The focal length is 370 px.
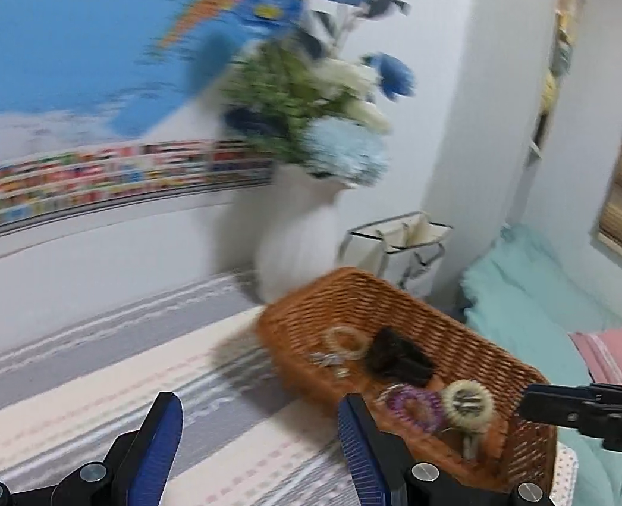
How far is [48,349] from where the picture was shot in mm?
264

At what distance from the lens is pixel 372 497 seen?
0.075 meters

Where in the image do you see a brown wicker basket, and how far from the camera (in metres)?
(476, 343), 0.362 metres

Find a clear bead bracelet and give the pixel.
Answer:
(345, 341)

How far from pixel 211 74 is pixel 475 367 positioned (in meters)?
0.406

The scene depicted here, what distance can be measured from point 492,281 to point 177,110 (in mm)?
697

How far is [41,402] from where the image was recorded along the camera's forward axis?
0.727 feet

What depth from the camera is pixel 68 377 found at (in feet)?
0.827

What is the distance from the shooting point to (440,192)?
0.877 meters

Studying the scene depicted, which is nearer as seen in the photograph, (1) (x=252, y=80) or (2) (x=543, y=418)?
(2) (x=543, y=418)

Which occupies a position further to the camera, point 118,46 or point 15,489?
point 118,46

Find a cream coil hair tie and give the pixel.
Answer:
[467,405]

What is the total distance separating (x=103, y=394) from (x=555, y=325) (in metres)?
0.850

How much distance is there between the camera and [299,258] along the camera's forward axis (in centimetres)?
38.8

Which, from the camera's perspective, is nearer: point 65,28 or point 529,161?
point 65,28

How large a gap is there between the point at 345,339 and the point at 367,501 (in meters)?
0.310

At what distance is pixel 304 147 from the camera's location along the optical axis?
1.084ft

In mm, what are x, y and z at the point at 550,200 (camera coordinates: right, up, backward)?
(946, 235, -1212)

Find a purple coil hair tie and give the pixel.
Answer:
(411,403)

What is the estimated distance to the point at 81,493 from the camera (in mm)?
54

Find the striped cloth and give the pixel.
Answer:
(33, 433)

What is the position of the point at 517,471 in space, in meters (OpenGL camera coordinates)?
(0.191, -0.179, -0.243)
